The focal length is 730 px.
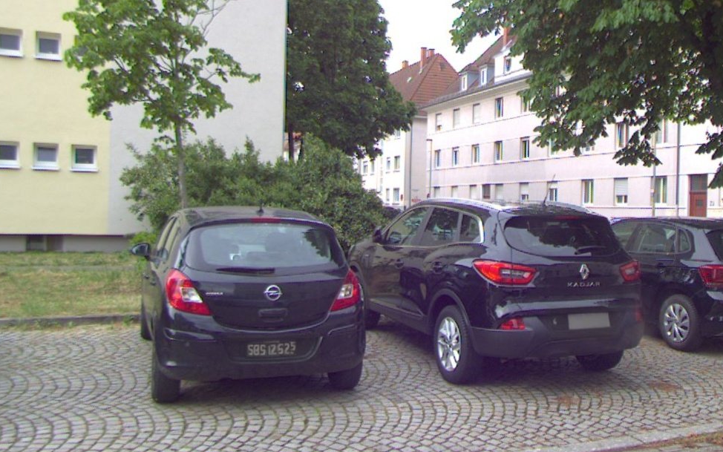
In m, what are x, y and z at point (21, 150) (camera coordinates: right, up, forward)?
(-8.70, 1.87, 19.69)

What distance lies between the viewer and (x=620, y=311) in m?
6.15

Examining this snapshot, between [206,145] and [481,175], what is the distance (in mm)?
37220

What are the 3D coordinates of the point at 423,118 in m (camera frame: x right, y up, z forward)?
(5.58, 9.14, 64.12)

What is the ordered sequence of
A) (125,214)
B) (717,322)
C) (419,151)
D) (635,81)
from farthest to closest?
(419,151) → (125,214) → (635,81) → (717,322)

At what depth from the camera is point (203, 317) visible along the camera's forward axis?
18.2 feet

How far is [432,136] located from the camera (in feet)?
205

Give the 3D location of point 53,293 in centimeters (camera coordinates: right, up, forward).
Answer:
(-413, -87, 1035)

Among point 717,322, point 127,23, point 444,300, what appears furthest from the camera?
point 127,23

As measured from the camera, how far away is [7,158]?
1986 centimetres

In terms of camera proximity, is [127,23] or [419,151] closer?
[127,23]

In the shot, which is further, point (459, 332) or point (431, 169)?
point (431, 169)

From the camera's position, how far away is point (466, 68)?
58.5m

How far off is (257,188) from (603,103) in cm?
970

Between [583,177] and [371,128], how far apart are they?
64.2ft

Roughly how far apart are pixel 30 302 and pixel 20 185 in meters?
11.7

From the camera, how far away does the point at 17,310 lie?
8.98 meters

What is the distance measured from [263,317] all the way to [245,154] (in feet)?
45.4

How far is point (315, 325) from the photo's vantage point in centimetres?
589

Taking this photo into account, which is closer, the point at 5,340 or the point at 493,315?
the point at 493,315

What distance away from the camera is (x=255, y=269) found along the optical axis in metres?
5.70

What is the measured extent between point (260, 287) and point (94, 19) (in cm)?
707

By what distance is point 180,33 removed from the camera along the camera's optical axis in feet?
39.4
